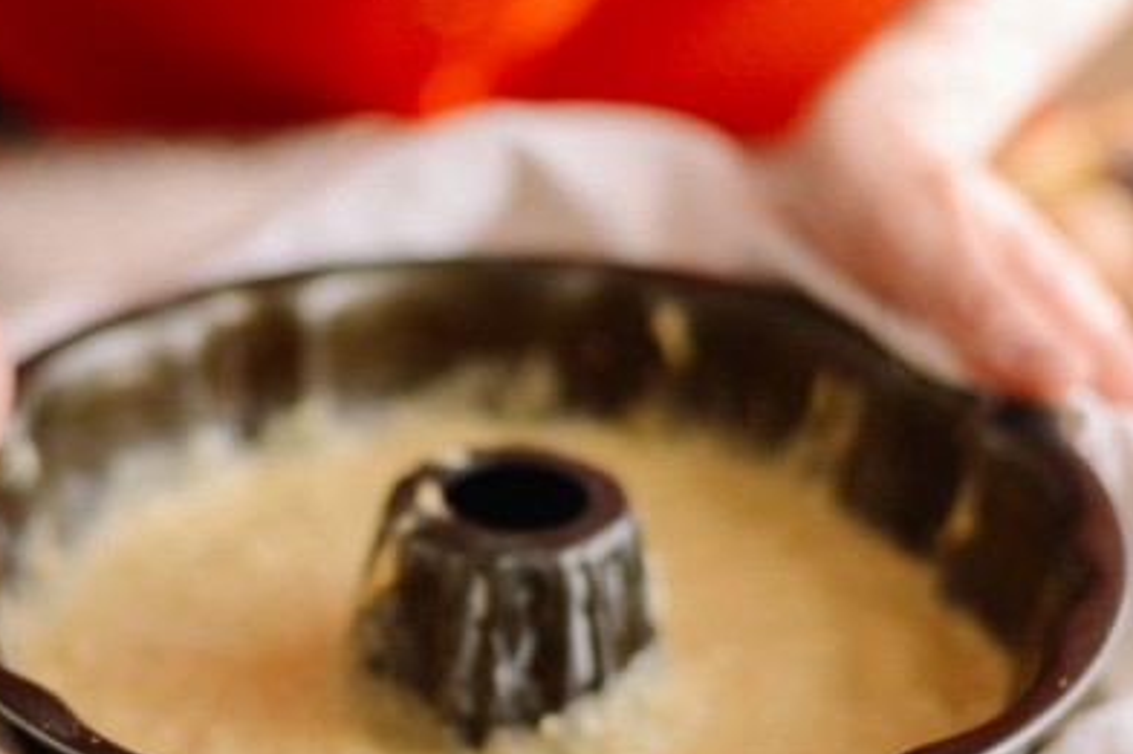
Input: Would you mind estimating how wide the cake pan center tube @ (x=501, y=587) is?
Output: roughly 0.062 metres
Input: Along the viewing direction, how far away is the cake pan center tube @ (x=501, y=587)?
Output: roughly 0.692 metres
